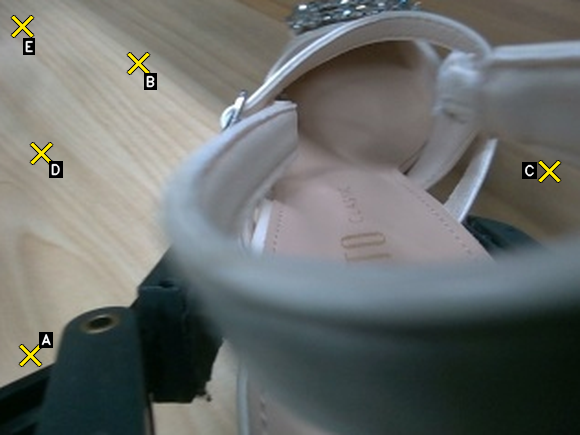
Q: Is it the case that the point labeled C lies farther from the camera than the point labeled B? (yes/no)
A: No
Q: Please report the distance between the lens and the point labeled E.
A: 0.287 m
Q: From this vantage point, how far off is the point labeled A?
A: 0.136 m
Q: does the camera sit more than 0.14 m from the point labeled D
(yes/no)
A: Yes
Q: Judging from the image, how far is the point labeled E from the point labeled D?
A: 0.149 m
